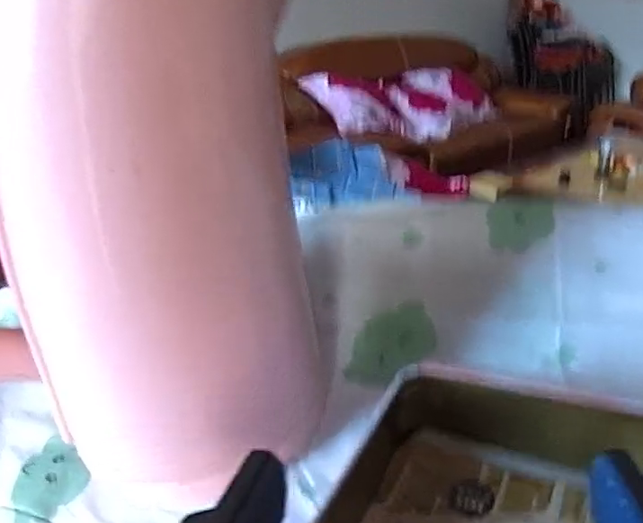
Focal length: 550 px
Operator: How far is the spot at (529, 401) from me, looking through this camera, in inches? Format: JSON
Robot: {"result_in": 7.8}
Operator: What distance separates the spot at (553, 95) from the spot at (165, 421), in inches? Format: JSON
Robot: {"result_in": 144.9}
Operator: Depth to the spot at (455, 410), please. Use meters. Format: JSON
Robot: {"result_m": 0.218}
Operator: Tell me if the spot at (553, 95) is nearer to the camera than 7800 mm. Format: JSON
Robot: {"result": true}
